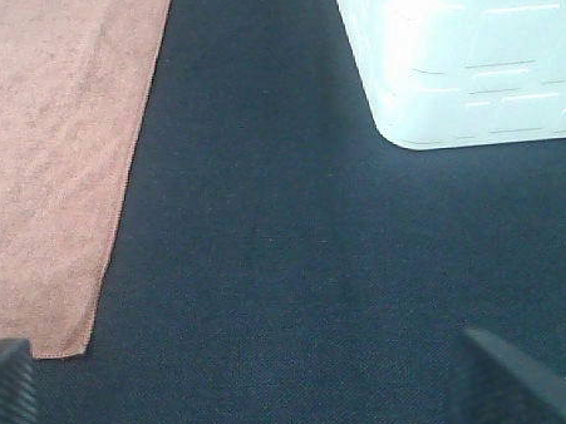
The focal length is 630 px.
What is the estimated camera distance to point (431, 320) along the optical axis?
39.1 cm

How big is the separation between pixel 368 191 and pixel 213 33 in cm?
22.5

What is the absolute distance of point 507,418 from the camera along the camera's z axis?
0.330ft

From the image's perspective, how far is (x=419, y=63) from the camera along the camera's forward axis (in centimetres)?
41.9

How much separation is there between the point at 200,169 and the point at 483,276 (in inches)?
8.24

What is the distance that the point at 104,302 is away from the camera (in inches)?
15.38

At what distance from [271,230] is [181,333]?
0.318 feet

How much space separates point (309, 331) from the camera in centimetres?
38.3

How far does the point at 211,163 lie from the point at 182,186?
30 mm

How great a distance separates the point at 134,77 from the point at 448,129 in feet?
0.850

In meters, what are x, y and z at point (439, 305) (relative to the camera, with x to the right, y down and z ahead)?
(0.097, 0.058, 0.398)

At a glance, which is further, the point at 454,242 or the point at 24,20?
the point at 24,20

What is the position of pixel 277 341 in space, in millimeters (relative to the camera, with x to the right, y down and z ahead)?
(-3, 78, 378)

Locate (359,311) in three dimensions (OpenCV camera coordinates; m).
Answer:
(0.047, 0.062, 0.394)

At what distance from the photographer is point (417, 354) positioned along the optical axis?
37.7 cm

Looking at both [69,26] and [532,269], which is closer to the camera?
[532,269]

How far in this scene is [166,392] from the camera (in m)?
0.356

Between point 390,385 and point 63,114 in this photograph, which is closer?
point 390,385

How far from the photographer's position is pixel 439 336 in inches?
15.13

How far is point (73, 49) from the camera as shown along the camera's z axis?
54.9cm

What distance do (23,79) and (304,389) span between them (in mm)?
354
